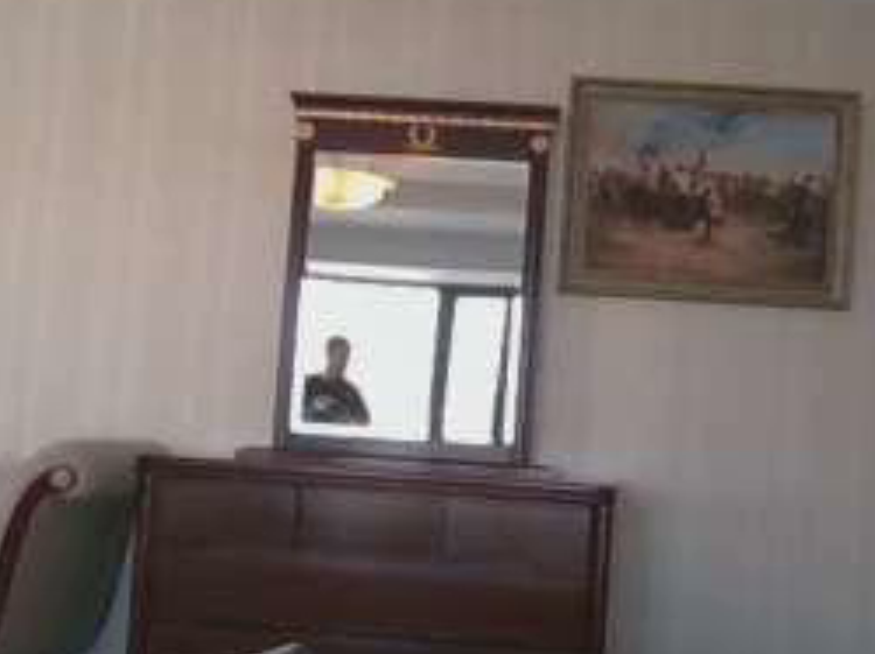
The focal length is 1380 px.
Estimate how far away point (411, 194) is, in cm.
382.3
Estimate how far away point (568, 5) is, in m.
3.889
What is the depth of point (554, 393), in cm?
382.3
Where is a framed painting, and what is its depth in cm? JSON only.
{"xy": [708, 190], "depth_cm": 383.4}
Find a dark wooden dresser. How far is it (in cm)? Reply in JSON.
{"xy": [439, 582], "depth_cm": 333.0}
